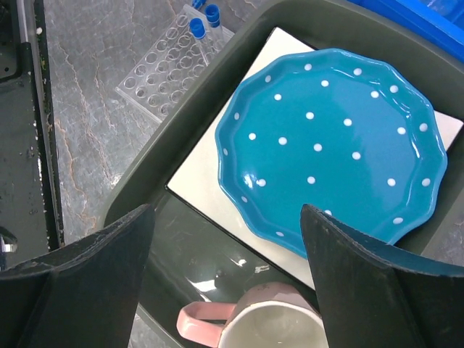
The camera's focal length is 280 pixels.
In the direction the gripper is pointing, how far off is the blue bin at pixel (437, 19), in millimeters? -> 173 mm
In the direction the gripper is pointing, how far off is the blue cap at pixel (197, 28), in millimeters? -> 190 mm
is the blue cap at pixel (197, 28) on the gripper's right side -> No
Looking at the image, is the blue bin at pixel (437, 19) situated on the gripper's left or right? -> Right
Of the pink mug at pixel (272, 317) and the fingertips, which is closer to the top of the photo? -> The fingertips
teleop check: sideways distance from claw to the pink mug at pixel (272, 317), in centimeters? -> 4.4 cm right
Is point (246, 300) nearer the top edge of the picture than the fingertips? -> No
